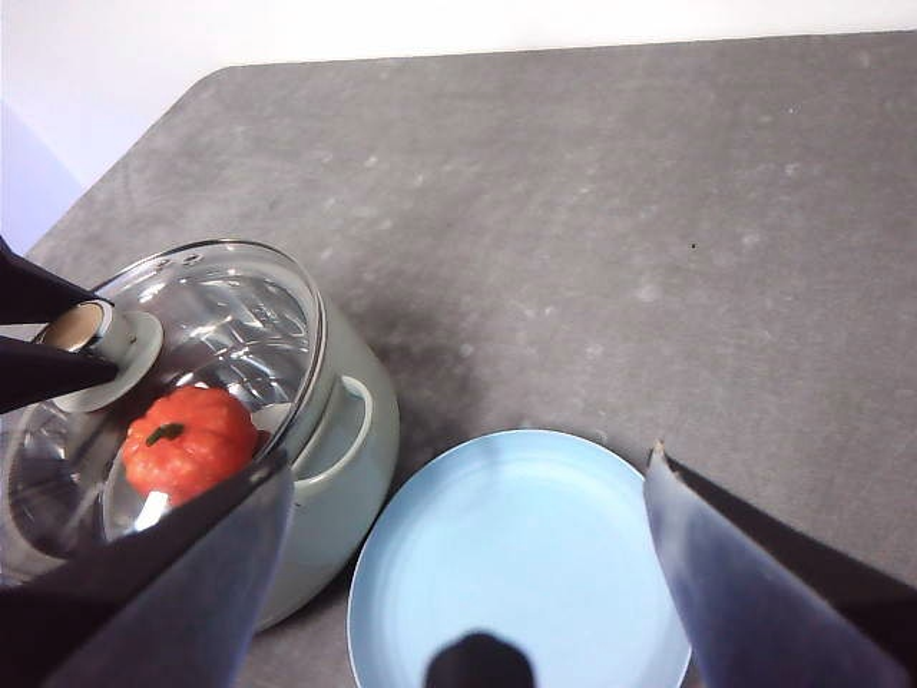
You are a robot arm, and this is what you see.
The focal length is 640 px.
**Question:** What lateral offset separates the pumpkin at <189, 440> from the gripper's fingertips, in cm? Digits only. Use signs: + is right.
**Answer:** -16.9

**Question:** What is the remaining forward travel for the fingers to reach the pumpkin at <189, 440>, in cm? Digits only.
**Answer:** 23.0

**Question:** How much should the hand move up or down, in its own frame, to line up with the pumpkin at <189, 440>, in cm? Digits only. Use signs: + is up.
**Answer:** -12.6

